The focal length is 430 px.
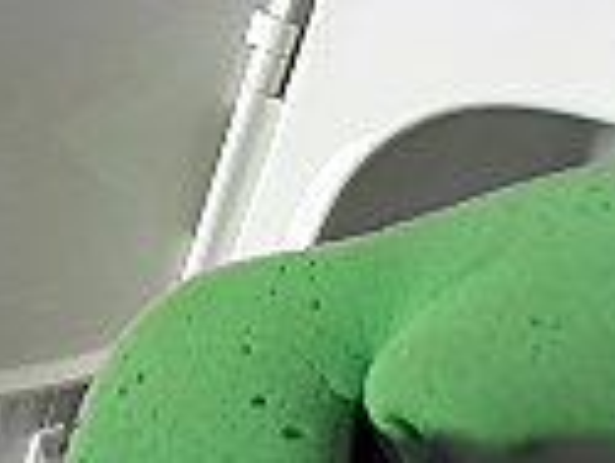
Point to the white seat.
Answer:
(494, 61)

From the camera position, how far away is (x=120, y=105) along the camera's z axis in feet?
0.844

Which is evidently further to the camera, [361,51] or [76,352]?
[76,352]

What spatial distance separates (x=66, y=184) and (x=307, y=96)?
15.9 cm

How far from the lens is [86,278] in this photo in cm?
29.4

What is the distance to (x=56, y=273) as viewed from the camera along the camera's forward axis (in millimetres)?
286

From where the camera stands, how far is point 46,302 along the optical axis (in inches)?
11.42

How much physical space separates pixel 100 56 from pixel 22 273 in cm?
14.9

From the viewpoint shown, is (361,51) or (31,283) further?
(31,283)

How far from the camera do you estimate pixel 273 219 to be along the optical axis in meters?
0.266

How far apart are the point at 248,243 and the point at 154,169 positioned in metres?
0.078

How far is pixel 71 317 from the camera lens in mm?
300

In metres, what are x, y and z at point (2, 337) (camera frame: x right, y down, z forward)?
(-0.207, 0.072, 0.287)

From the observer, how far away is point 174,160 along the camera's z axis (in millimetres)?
280

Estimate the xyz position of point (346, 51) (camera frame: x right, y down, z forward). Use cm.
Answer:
(2.1, -9.5, 22.8)

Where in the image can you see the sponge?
(455, 327)

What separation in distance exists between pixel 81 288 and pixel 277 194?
0.155 metres

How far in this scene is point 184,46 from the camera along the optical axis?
0.255m

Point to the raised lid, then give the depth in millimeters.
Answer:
[51, 184], 262 millimeters
